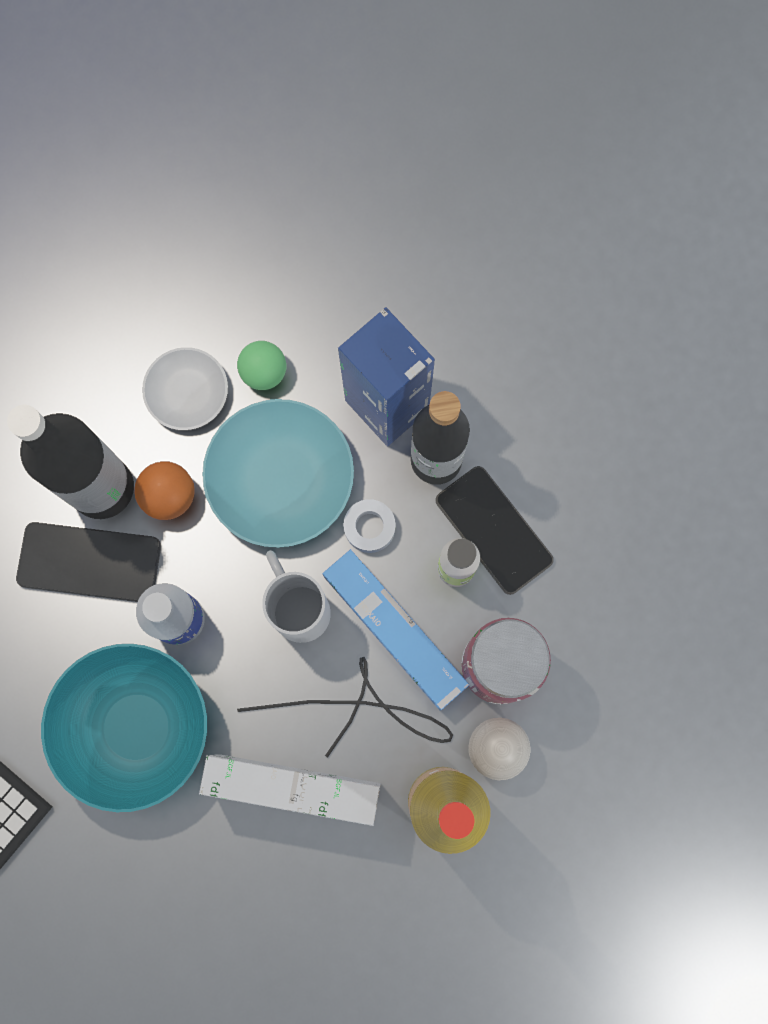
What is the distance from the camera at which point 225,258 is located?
145.2 centimetres

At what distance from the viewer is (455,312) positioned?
1438 mm

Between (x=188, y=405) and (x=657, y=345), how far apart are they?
0.554m

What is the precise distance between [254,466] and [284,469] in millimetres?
35

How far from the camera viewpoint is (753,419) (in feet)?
4.632

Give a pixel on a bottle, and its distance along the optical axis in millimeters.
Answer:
(170, 614), 1252 millimeters

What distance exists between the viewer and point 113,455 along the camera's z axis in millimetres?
1312

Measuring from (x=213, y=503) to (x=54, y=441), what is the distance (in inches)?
9.85

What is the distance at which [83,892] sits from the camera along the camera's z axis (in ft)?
4.333

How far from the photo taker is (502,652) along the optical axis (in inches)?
48.80

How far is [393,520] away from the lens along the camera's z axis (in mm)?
1374

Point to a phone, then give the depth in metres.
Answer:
(494, 530), 1.382 metres

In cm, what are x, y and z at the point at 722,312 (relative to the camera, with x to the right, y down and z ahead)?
(40.0, -23.6, 143.6)

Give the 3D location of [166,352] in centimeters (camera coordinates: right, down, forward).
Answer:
(-25.3, -18.5, 141.1)

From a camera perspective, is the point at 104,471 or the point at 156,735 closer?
the point at 104,471

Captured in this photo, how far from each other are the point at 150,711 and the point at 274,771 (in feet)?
0.606

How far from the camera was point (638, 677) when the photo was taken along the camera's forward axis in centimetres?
135.9

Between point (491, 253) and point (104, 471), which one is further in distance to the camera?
point (491, 253)

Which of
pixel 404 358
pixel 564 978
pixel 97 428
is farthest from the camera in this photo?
pixel 97 428
